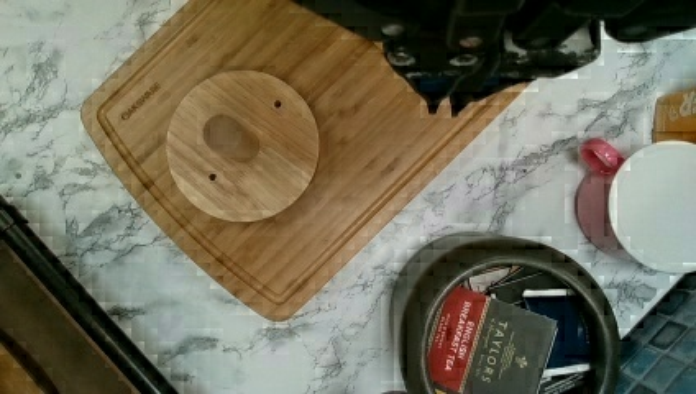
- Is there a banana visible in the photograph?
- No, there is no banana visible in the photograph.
- Is the tea container @ [506, 322] more in the foreground than the cutting board @ [361, 164]? Format: JSON
- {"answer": true}
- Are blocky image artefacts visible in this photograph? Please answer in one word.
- Yes
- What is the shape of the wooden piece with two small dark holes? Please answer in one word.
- Round
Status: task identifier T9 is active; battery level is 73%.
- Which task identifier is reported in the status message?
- Task identifier T9
